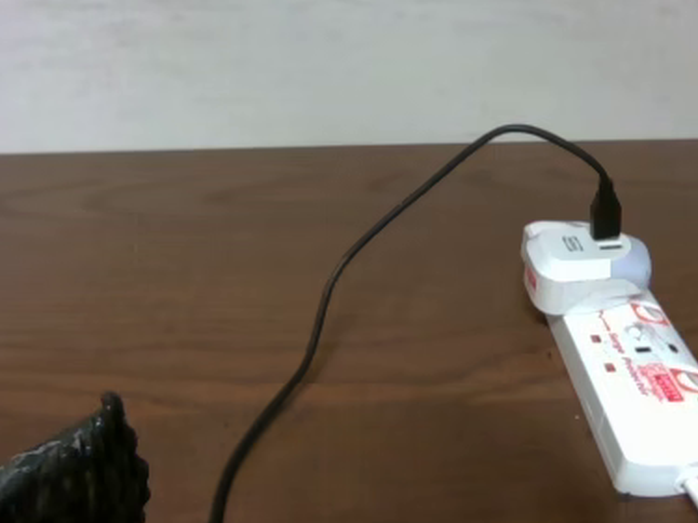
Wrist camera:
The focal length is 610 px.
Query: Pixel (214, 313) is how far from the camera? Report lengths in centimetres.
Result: 39.8 cm
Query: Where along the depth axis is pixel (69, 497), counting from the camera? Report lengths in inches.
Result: 3.3 in
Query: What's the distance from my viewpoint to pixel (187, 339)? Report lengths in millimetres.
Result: 379 mm
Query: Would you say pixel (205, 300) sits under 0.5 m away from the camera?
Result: Yep
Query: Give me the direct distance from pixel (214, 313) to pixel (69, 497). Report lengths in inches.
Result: 12.5 in
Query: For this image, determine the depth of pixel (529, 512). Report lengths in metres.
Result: 0.259 m
